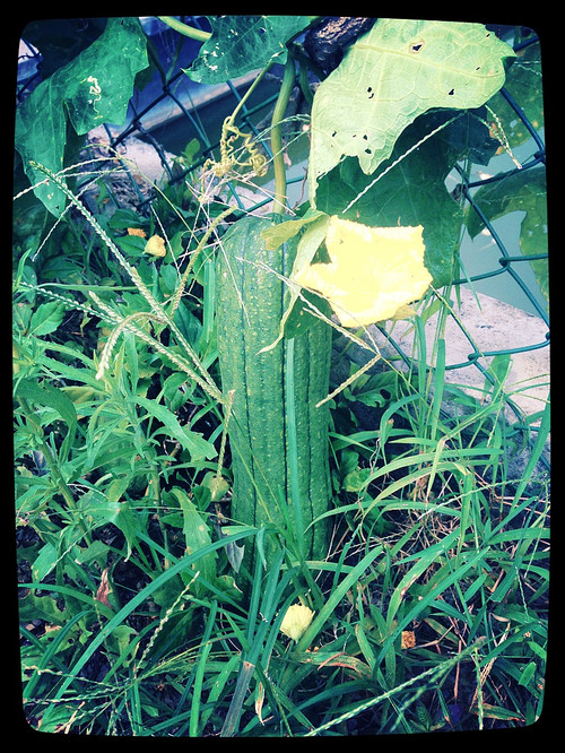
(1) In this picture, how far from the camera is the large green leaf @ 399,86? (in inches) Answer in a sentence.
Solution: I'd estimate 22.2 inches.
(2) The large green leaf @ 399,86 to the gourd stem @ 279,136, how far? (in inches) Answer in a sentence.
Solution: I'd say 4.4 inches.
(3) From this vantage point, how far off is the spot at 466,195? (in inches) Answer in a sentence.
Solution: I'd estimate 25.4 inches.
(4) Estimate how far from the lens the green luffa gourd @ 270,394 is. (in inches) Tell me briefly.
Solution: About 26.8 inches.
